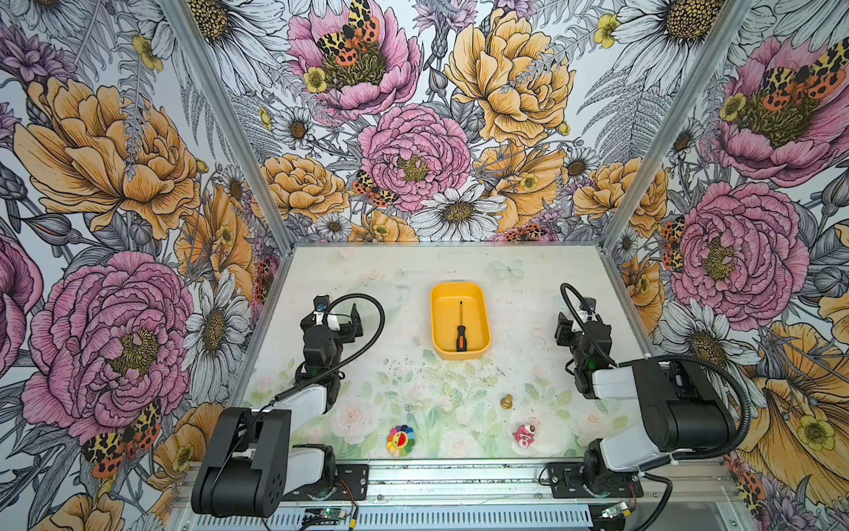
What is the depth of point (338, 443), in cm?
80.9
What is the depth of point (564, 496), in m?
0.737
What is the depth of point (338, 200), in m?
1.136
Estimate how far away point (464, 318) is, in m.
1.032
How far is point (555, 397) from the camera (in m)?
0.884
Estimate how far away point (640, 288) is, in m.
1.092
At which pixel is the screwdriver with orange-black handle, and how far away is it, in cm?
(461, 346), 94.4 cm
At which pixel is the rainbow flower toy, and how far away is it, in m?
(401, 439), 0.799 m
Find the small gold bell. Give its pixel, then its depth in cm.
(506, 403), 85.0 cm
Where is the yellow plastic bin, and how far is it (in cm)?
(445, 308), 105.4 cm
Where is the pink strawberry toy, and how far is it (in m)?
(524, 434), 0.778 m
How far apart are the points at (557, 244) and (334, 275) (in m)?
0.831
